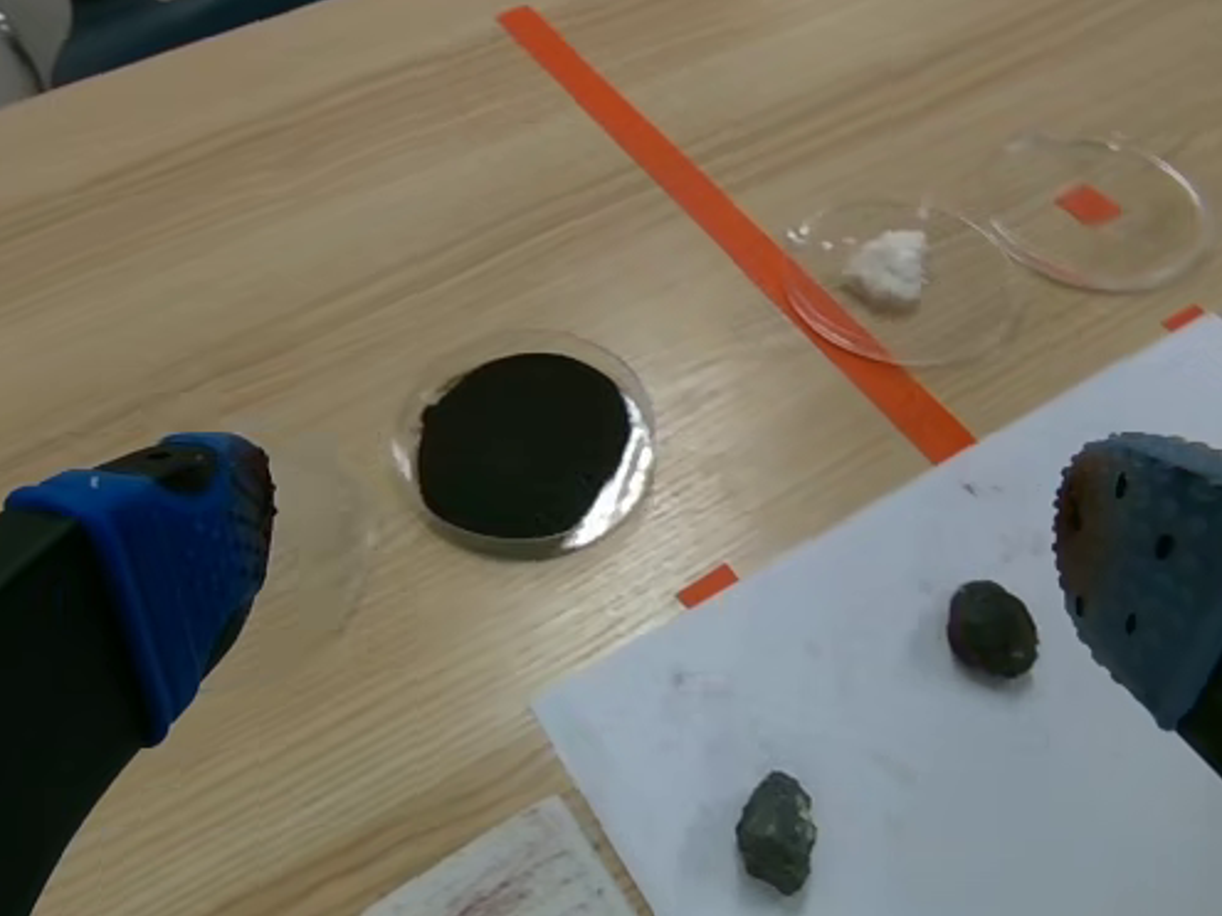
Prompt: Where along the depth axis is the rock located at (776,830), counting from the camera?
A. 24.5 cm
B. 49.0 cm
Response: A. 24.5 cm

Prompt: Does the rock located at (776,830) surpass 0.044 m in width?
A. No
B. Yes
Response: A. No

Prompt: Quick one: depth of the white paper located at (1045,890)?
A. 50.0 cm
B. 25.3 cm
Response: B. 25.3 cm

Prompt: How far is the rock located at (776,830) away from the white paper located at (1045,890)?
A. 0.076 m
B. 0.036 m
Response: A. 0.076 m

